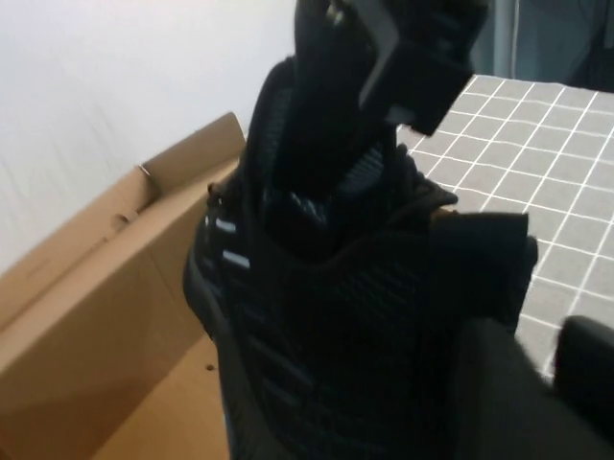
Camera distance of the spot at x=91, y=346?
~44 centimeters.
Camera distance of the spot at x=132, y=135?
~65 centimeters.
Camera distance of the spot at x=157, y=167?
~65 centimeters.
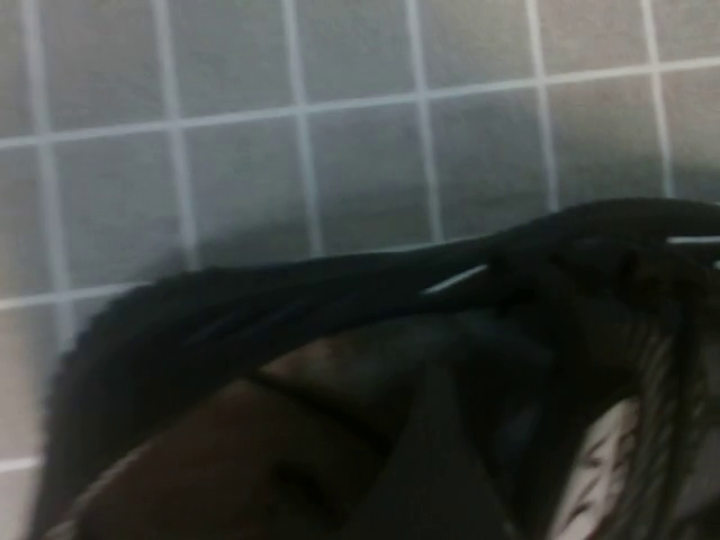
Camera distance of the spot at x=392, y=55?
~22 centimeters.
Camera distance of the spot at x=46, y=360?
~21 centimeters.
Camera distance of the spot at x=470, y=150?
~22 centimeters.
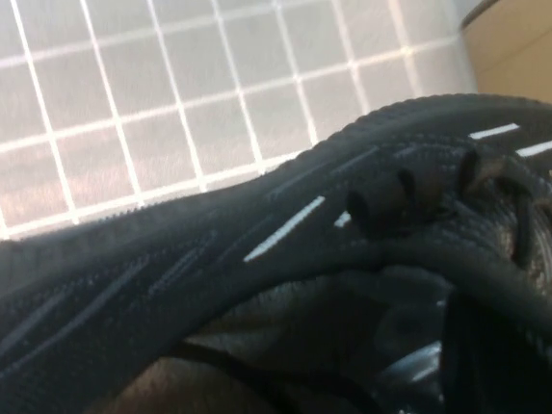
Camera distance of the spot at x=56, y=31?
~36 centimeters.
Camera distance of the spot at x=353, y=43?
~40 centimeters.
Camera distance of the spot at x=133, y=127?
~36 centimeters.
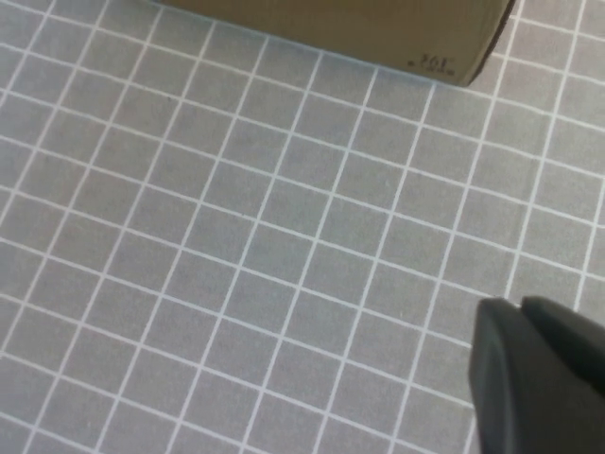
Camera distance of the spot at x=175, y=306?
~43 centimeters.
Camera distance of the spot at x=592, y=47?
~47 centimeters.
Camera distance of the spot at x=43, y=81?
~49 centimeters.
